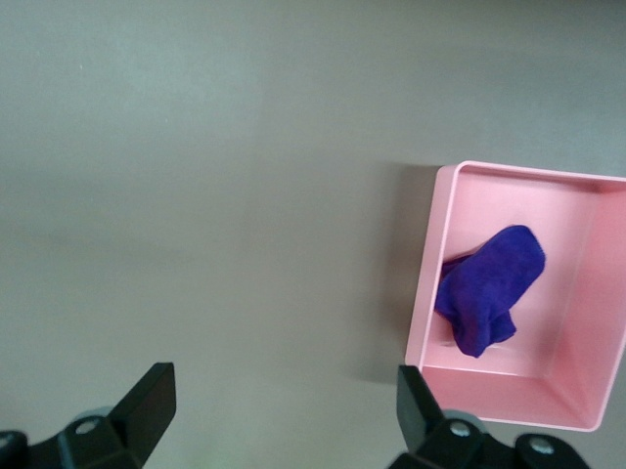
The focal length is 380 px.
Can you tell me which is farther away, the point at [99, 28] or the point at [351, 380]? The point at [351, 380].
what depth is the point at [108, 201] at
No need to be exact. 53 cm.
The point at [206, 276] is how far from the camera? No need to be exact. 55 cm.
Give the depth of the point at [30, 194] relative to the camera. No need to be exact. 53 cm.
